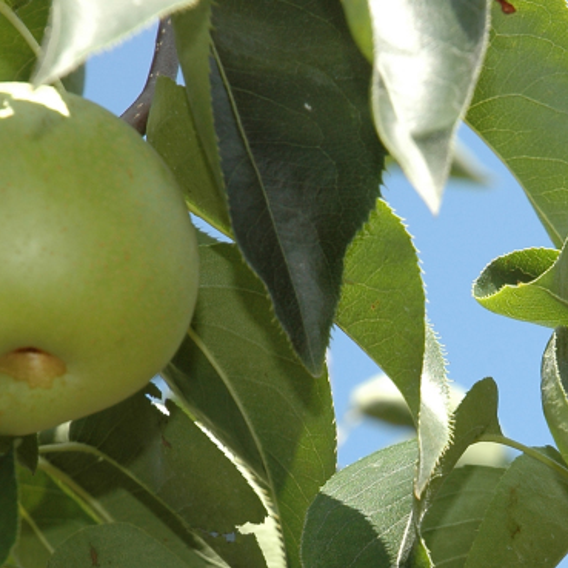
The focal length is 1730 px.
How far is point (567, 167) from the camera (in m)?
0.42
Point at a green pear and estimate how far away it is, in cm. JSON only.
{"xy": [14, 260], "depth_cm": 32.9}
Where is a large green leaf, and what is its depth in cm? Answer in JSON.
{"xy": [260, 411], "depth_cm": 40.9}
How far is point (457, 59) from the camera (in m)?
0.32
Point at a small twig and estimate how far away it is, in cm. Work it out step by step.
Pixel: (156, 71)
Opposite edges: (134, 128), (168, 19)
Span in the image = sqrt((168 - 134)^2 + (128 - 19)^2) = 114 px
Actual span: about 2.6 cm
Distance from the camera = focal length * actual span / span in the image = 1730 * 2.6 / 114 = 39.5 cm
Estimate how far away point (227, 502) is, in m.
0.45
